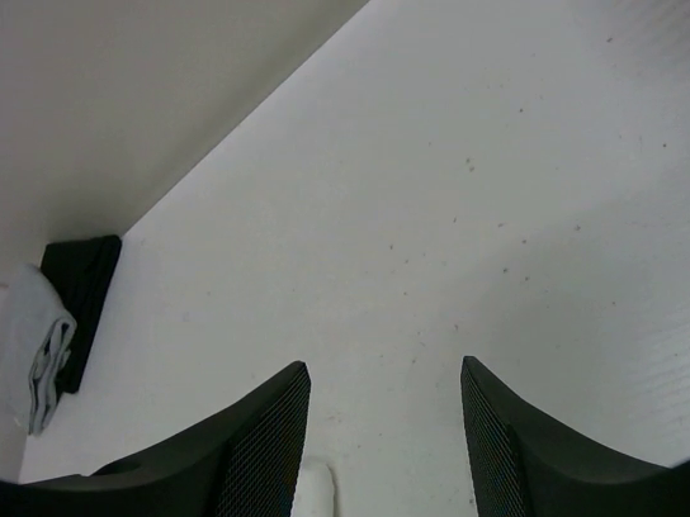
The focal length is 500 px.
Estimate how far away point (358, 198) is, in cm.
38.7
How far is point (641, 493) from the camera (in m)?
0.042
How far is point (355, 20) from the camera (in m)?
0.464
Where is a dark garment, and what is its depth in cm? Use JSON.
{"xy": [78, 266], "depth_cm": 67.3}
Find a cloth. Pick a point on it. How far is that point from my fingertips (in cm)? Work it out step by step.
Where the fingertips would meet: pixel (383, 370), depth ≈ 14.9 cm
Cloth: pixel (36, 327), depth ≈ 64.4 cm
Ahead = object depth - fingertip depth = 64.4 - 14.9 = 49.5 cm
Right of the fingertips ≈ -47.1 cm
Down from the fingertips ≈ 0.9 cm
Total distance = sqrt(ahead^2 + right^2 + down^2) = sqrt(49.5^2 + (-47.1)^2 + 0.9^2) = 68.3 cm
